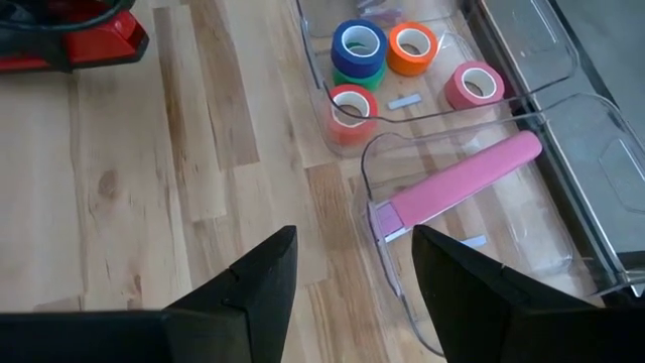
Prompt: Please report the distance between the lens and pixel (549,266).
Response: Around 35.3 centimeters.

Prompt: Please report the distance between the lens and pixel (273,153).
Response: Around 36.1 centimeters.

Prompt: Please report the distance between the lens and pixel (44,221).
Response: Around 31.1 centimeters.

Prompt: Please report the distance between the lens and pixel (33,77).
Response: Around 35.6 centimeters.

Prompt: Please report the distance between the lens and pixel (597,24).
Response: Around 165.0 centimeters.

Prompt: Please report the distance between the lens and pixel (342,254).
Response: Around 33.4 centimeters.

